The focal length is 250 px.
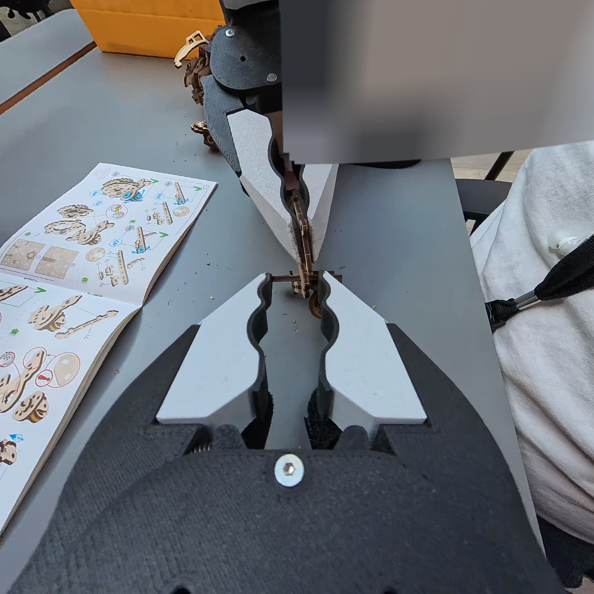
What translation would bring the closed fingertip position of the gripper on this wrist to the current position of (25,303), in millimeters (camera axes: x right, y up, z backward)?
(-202, -19, -33)

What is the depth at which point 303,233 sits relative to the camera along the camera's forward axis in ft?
0.471

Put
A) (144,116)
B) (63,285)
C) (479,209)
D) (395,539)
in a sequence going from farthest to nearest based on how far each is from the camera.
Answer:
(479,209)
(144,116)
(63,285)
(395,539)

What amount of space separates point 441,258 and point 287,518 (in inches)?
9.11

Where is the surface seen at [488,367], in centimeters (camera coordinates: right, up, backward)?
(13.5, -4.9, -17.5)

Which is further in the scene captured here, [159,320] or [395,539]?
[159,320]

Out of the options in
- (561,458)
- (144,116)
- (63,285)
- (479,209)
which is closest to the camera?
(561,458)

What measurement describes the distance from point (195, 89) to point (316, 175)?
27.7 cm

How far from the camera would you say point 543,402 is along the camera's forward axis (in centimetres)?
16.7

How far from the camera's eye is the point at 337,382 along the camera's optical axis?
0.072 metres

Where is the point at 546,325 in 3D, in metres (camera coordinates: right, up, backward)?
(0.171, -0.019, -0.171)

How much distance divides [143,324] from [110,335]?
0.071ft

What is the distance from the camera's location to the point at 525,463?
0.196m

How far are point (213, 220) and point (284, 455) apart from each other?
23.2 centimetres

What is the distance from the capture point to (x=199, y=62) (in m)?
0.309

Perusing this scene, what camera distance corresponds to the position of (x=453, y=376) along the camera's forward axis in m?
0.172

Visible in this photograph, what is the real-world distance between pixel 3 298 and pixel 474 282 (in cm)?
37.0

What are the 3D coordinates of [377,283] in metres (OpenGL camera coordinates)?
(0.067, 0.011, -0.208)

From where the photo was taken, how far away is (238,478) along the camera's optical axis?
4.9 centimetres

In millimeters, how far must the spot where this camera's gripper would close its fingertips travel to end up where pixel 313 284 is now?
14

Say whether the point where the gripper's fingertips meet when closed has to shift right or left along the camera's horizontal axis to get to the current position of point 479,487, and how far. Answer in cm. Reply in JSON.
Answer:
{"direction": "right", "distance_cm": 3.8}

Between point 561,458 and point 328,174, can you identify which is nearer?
point 328,174

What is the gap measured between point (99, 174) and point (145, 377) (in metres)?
0.306

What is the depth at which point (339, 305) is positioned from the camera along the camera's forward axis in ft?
0.344

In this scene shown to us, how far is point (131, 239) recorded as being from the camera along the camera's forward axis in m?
0.222

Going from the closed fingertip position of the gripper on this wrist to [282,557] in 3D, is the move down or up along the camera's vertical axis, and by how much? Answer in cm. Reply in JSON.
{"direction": "down", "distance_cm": 5.6}

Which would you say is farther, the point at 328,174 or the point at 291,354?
the point at 291,354
